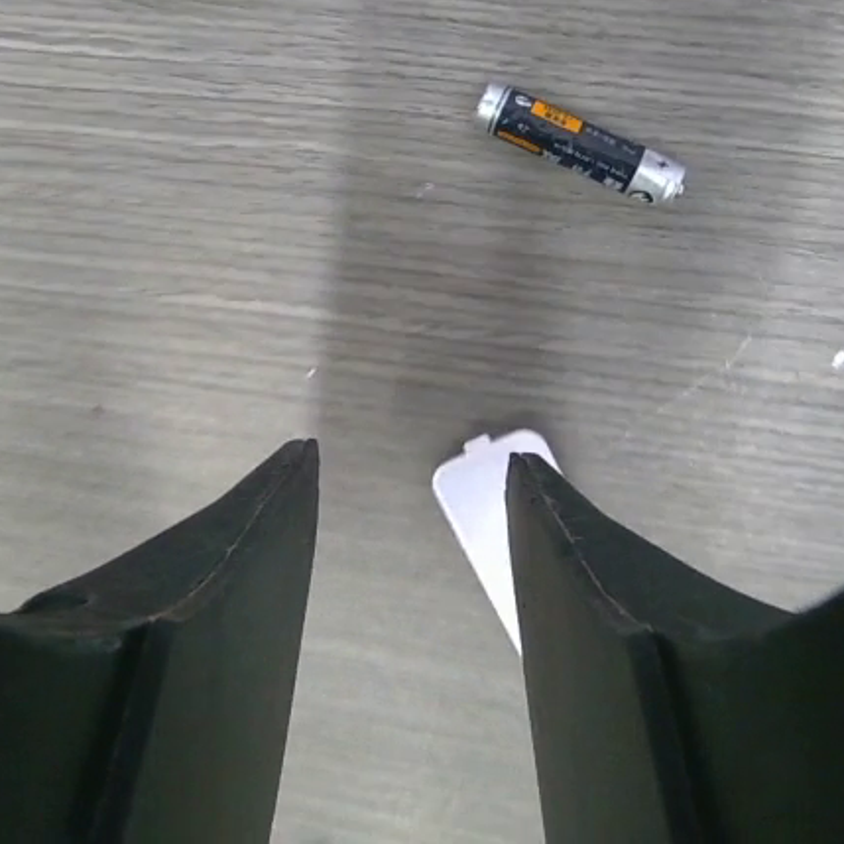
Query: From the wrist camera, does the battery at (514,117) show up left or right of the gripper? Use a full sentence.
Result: To reach the battery at (514,117), the hand has to go right.
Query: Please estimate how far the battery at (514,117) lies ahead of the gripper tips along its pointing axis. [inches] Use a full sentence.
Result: Along the gripper's pointing direction, the battery at (514,117) lies ahead of the fingertips by 2.0 in.
